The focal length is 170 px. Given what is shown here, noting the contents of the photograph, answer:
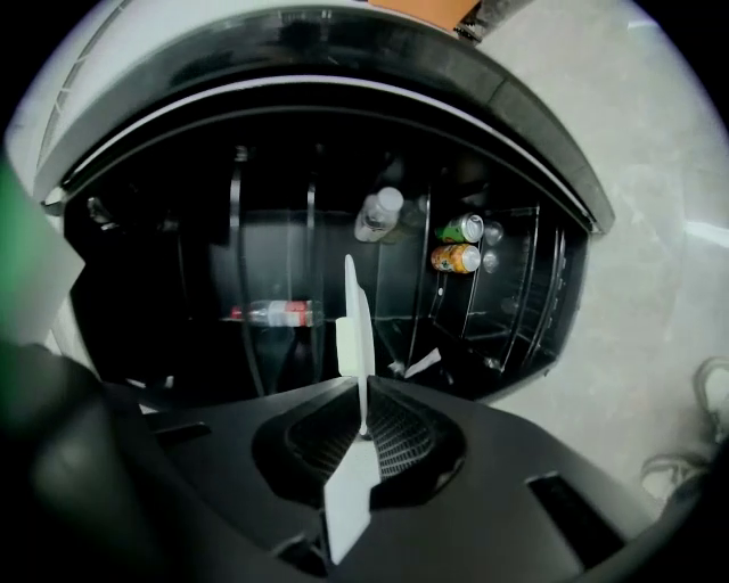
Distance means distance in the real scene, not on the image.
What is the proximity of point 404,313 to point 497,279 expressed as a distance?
0.259 m

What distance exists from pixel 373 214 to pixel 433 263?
22.3 cm

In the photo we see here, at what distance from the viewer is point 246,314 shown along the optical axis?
0.162 metres

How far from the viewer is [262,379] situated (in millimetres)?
183

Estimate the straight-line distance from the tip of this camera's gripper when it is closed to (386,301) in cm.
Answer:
36.6

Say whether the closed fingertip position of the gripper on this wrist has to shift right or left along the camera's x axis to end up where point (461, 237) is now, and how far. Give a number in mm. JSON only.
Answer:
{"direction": "right", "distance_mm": 209}

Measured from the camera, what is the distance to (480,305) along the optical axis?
1.237ft

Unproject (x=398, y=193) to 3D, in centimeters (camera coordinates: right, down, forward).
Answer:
(5.0, -15.1, 23.8)

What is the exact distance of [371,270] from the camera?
43.9 centimetres

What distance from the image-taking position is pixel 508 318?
15.74 inches

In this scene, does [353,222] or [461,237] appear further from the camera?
[353,222]

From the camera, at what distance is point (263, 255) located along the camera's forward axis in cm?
38.6

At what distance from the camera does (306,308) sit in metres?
0.393

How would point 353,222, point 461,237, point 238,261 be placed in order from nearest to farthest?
point 238,261, point 461,237, point 353,222

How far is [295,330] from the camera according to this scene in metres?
0.398

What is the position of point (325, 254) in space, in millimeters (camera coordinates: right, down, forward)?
(-98, -92, 408)

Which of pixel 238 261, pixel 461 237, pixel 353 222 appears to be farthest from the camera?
pixel 353 222

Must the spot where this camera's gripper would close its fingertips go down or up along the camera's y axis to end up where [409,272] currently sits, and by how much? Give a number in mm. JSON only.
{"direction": "up", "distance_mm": 106}

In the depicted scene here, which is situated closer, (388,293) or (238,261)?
(238,261)

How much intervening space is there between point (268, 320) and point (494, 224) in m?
0.568

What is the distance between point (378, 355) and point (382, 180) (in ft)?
1.004

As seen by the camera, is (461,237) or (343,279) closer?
(461,237)

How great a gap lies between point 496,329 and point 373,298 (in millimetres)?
354

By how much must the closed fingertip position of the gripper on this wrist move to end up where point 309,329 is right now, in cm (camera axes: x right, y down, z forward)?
(-13.3, 4.0, 30.6)

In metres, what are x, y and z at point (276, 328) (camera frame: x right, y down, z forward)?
(-0.214, 0.087, 0.383)

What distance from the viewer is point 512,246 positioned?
340mm

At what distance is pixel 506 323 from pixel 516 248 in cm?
20.9
